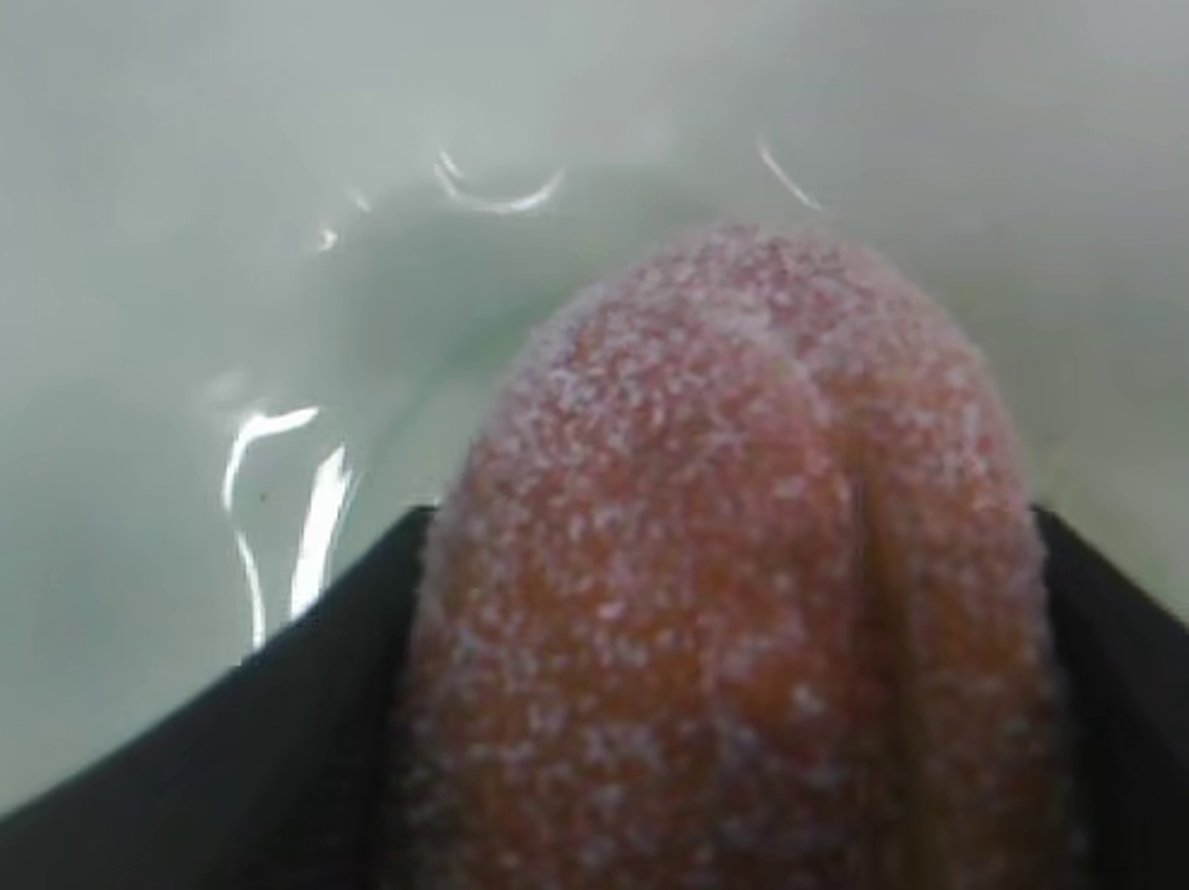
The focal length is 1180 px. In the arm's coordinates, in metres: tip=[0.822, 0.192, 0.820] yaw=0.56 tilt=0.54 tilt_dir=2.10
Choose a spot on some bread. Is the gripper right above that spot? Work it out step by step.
Bread: pixel (729, 584)
Spot straight below the gripper: (728, 591)
Offset right in the picture ≈ -0.001 m
Offset up in the picture ≈ 0.003 m
Picture right, in the arm's axes = (cos(yaw), sin(yaw)) = (cos(0.56), sin(0.56)) = (0.847, 0.531)
Picture up, in the arm's axes = (-sin(yaw), cos(yaw)) = (-0.531, 0.847)
Move = offset right × picture right + offset up × picture up = -0.001 × (0.847, 0.531) + 0.003 × (-0.531, 0.847) = (-0.002, 0.002) m
Target = tip + move = (0.822, 0.192) + (-0.002, 0.002) = (0.820, 0.194) m
Length of the move = √((-0.002)² + 0.002²) = 0.003 m
Lined up (within 0.02 m)? 0.003 < 0.02, so yes
